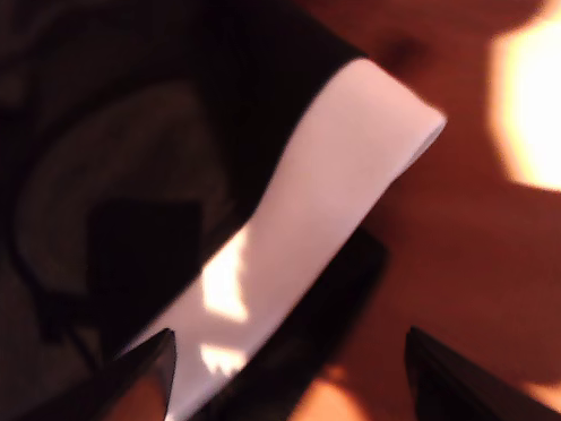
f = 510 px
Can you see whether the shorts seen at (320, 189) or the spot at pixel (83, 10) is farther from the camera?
Looking at the shorts seen at (320, 189) and the spot at pixel (83, 10), the one further back is the spot at pixel (83, 10).
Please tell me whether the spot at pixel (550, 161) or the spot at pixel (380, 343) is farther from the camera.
When the spot at pixel (550, 161) and the spot at pixel (380, 343) are compared by camera distance, the farther is the spot at pixel (380, 343).
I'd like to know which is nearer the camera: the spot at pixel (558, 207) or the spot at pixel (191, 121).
The spot at pixel (558, 207) and the spot at pixel (191, 121) differ in depth, and the closer of them is the spot at pixel (558, 207).
